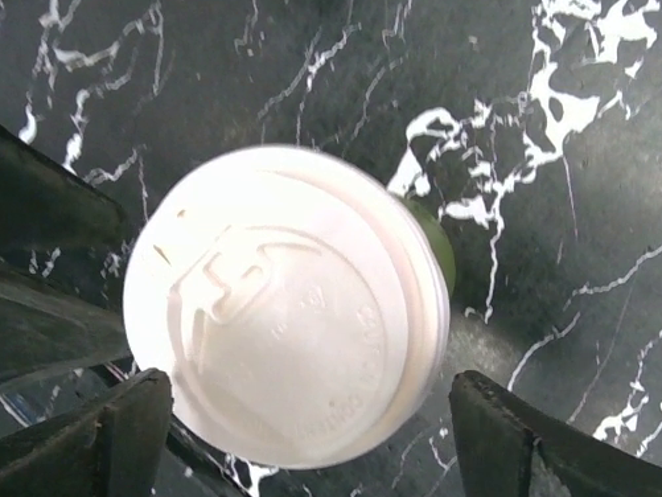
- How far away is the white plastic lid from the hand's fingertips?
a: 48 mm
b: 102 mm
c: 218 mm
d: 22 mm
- d: 22 mm
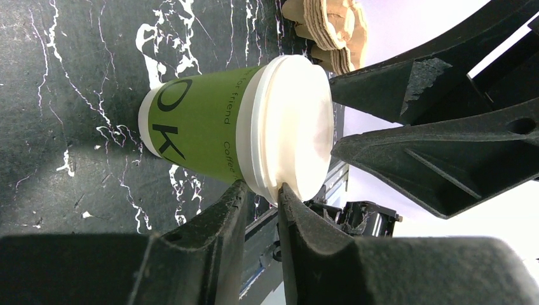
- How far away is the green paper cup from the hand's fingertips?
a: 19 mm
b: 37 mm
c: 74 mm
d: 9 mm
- b: 37 mm
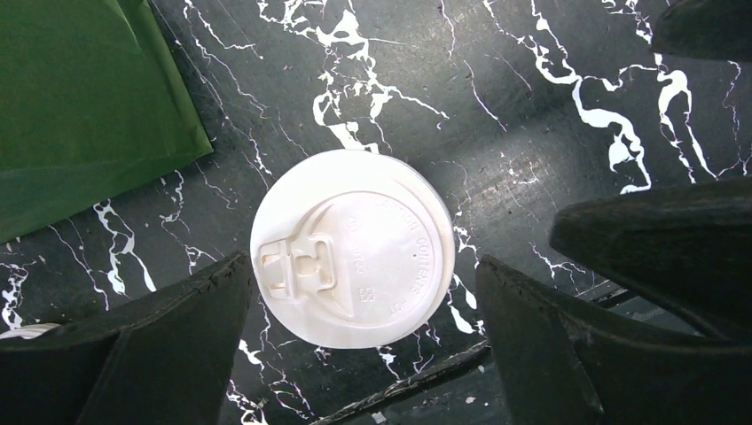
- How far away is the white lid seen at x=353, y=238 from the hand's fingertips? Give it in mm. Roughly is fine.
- 12 mm
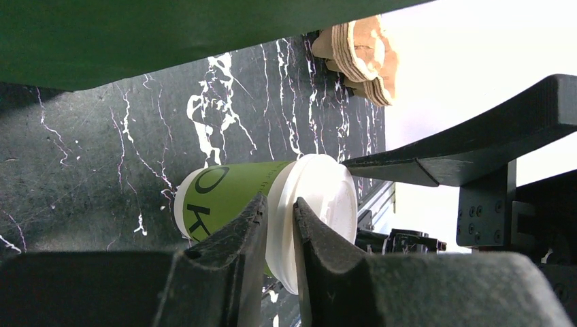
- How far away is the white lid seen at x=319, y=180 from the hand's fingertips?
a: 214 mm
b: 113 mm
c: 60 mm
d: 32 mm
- d: 32 mm
